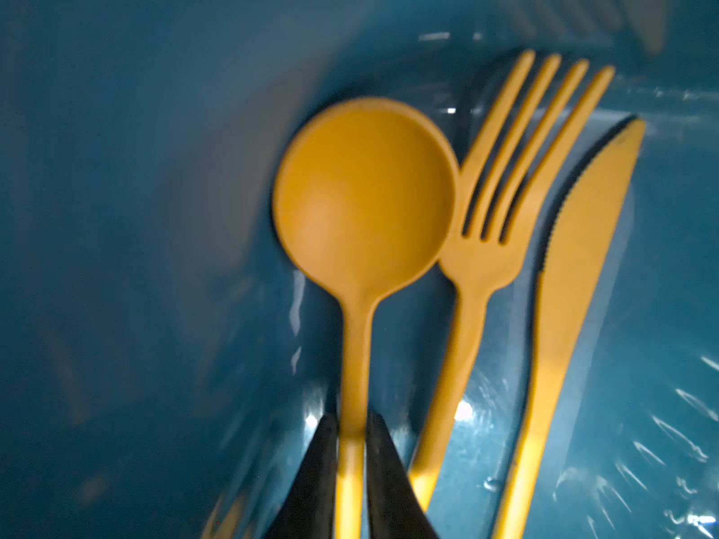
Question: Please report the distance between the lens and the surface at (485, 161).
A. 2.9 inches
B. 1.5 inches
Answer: A

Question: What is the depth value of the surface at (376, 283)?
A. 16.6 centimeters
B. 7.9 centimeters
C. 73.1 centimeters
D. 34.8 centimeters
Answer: B

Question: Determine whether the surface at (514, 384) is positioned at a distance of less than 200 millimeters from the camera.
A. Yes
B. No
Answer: A

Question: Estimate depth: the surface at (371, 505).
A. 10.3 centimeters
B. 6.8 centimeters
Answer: B

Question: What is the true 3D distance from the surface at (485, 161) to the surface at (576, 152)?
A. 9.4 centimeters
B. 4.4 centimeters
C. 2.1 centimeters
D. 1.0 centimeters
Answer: C

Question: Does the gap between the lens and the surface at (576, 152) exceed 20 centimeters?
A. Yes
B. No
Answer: B

